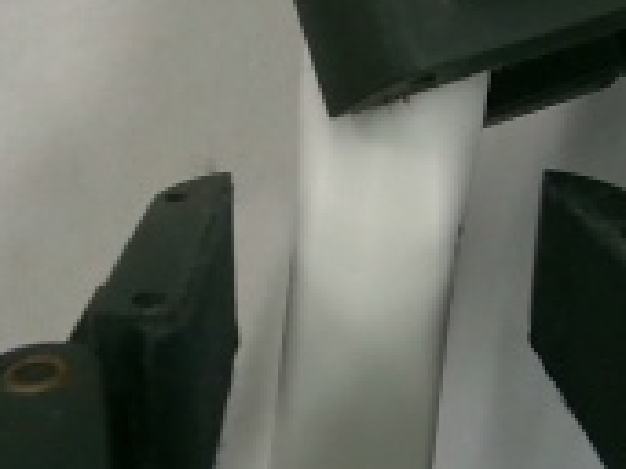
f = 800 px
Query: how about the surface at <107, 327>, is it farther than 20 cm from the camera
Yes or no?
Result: no
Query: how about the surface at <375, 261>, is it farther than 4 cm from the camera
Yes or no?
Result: yes
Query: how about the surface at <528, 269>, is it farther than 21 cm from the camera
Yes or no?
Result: no
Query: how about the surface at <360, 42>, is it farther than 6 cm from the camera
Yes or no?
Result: yes
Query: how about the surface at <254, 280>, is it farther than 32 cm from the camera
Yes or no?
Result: no
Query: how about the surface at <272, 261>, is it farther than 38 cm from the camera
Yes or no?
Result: no
